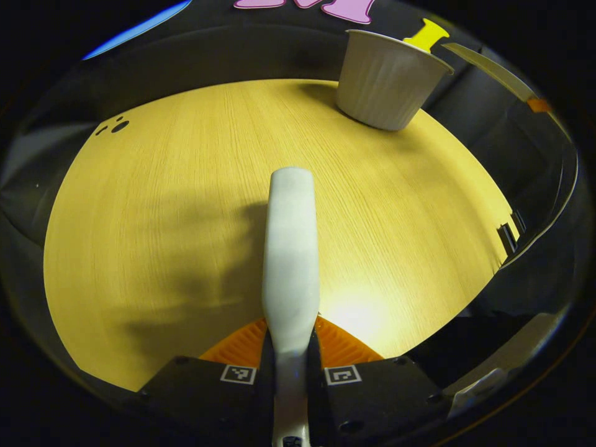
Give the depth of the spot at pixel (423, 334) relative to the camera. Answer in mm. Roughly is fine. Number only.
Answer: 180
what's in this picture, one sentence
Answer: A gripper with orange fingers holding a long pale object over a wood-grain surface, with a pale tapered container toward the back.
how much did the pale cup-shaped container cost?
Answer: Can't tell its price from a photo.
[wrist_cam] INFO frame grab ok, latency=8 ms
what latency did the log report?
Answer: 8 ms
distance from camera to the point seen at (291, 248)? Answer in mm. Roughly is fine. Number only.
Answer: 121
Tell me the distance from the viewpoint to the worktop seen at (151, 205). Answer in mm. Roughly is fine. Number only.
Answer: 205
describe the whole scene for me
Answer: A wide-angle view looks over a light yellow wood-grain surface with dark surroundings. A gripper with orange ribbed fingers and black-and-white square markers holds a long pale object upright in the middle of the view. A pale tapered container stands near the far edge, with pink and yellow letter-like shapes behind it.
